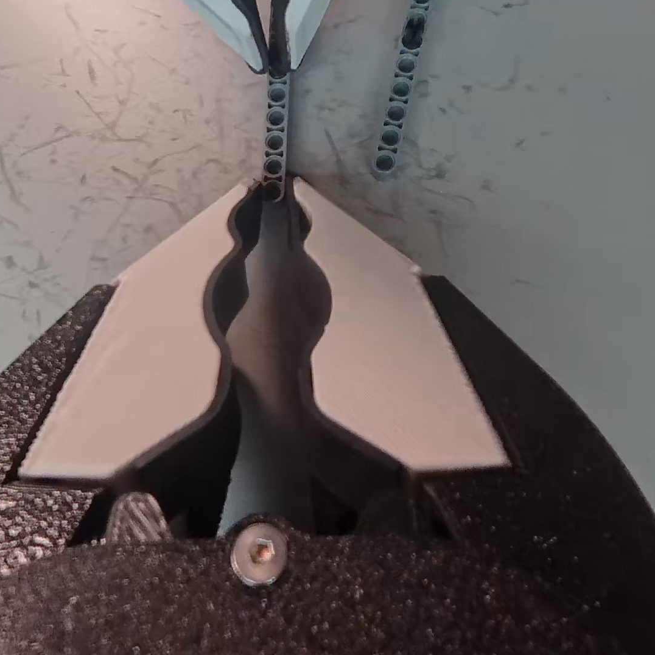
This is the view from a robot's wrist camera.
depth to the point at (x=25, y=22) = 154 mm
the point at (x=352, y=355) depth from viewpoint = 83 mm
the point at (x=300, y=330)/the point at (x=299, y=584) farther from lens = the point at (x=300, y=330)
the point at (x=307, y=508) camera depth = 146 mm
